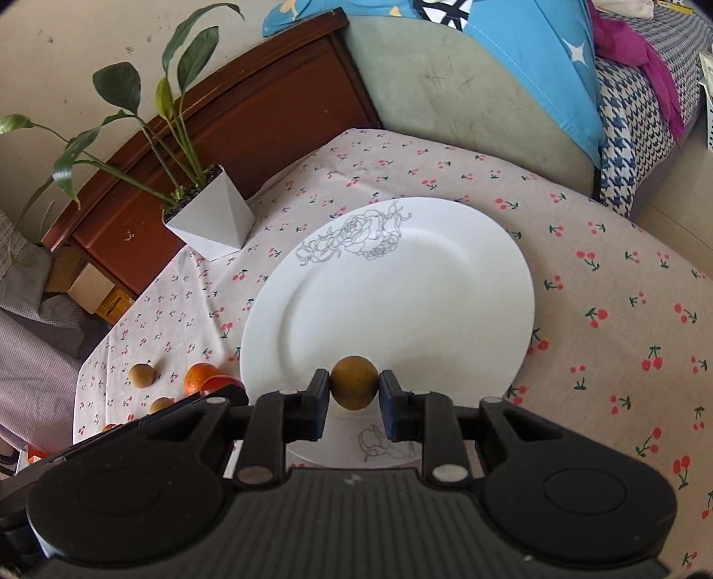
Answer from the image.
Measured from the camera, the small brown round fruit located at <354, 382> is 13.5 centimetres away.
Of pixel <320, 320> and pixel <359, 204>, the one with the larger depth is pixel <359, 204>.
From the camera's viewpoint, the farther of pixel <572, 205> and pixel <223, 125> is pixel <223, 125>.
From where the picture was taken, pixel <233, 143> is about 37.0 centimetres away.
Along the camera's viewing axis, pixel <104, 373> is 34.2 centimetres out.
